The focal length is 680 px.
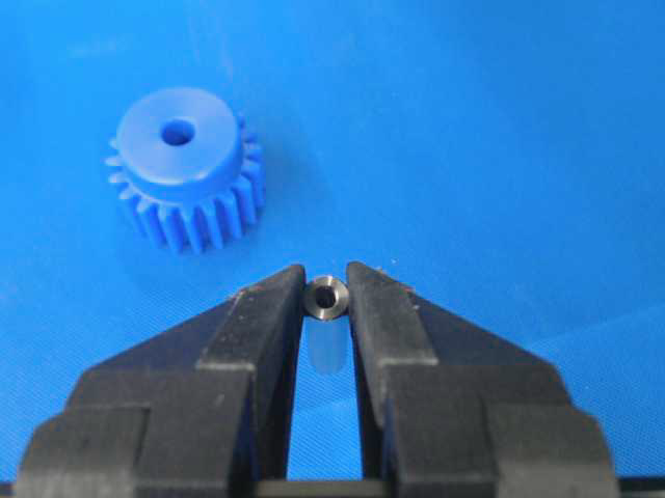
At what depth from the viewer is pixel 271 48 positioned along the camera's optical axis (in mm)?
331

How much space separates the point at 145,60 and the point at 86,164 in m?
0.06

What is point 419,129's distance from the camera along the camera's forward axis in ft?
1.03

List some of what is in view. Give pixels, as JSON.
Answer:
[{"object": "gear", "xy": [186, 167]}, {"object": "shaft", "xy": [328, 299]}]

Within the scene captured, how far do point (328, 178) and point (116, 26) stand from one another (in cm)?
13.6

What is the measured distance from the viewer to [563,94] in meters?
0.33

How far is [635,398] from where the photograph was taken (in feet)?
0.83

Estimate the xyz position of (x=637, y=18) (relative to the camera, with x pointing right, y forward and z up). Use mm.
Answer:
(162, 353, 126)

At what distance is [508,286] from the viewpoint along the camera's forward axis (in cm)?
27.7

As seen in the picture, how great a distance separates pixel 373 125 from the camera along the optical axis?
314mm

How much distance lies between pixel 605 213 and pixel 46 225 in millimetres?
240

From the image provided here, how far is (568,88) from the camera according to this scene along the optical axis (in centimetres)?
32.8

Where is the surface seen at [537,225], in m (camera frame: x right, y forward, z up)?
(0.090, 0.292, 0.014)

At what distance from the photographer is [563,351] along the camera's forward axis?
0.864 feet

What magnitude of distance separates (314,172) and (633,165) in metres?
0.15
